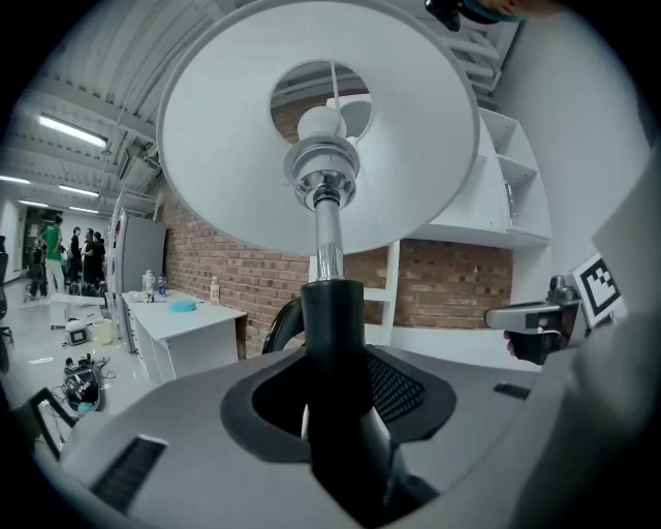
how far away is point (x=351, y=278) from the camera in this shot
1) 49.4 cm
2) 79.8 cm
2) 79.8 cm
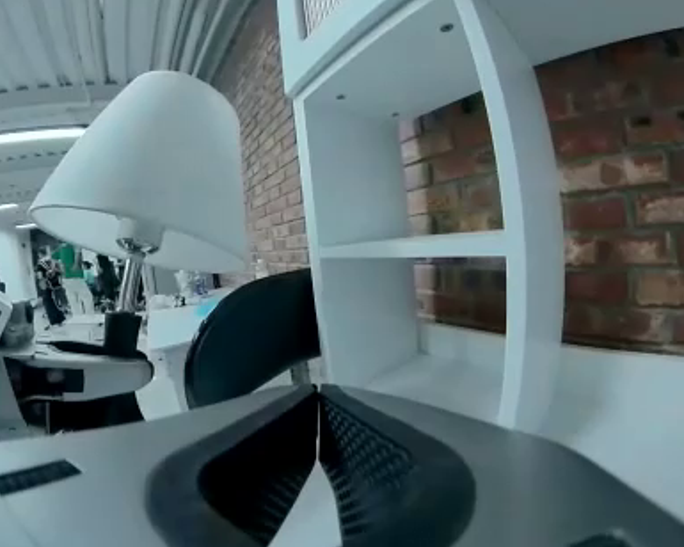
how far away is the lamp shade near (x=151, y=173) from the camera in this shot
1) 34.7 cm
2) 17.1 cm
2) 17.1 cm
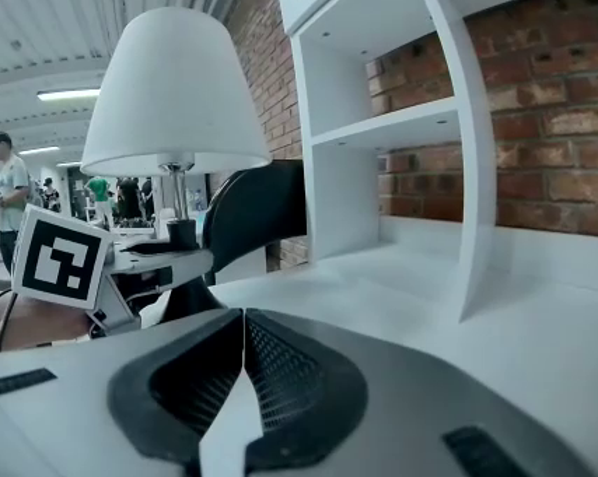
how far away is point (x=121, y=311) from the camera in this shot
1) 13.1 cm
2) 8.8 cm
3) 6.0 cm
1) 13.1 cm
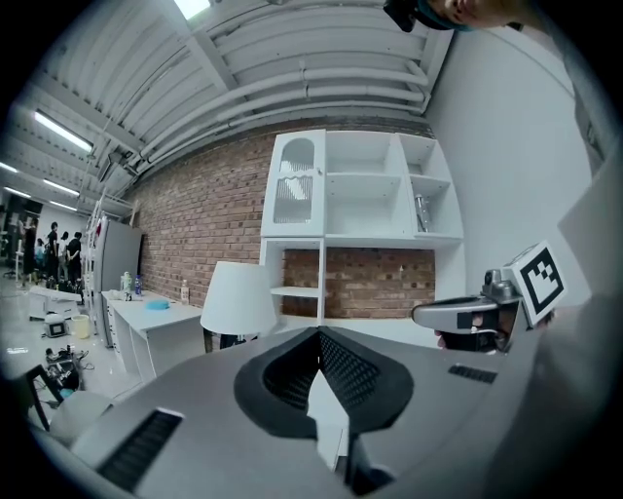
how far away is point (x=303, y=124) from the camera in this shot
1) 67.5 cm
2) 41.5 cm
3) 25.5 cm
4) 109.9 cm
4) 109.9 cm
